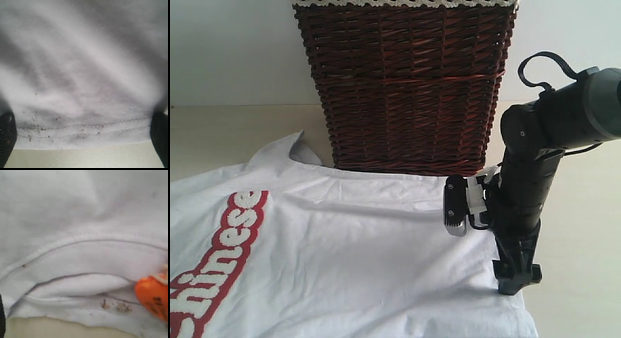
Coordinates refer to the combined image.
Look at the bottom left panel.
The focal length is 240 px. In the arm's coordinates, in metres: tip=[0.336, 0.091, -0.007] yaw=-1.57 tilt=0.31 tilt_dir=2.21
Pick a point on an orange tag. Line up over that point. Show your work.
Orange tag: pixel (161, 299)
Going straight down, the gripper lands at: (101, 292)
Gap right in the picture ~ 0.030 m
Gap up in the picture ~ 0.013 m (as if seen from straight overhead; perspective puts the point's pixel below the landing spot)
Picture right, in the arm's axes = (cos(yaw), sin(yaw)) = (cos(-1.57), sin(-1.57)) = (0.001, -1.000)
Picture up, in the arm's axes = (-sin(yaw), cos(yaw)) = (1.000, 0.001)
Move = gap right * picture right + gap up * picture up = 0.030 * (0.001, -1.000) + 0.013 * (1.000, 0.001) = (0.013, -0.030) m
Goal = tip + move = (0.336, 0.091) + (0.013, -0.030) = (0.349, 0.061) m
Length of the move = sqrt(0.013**2 + (-0.030)**2) = 0.033 m
Already lined up (within 0.02 m)? 0.033 >= 0.02, so no
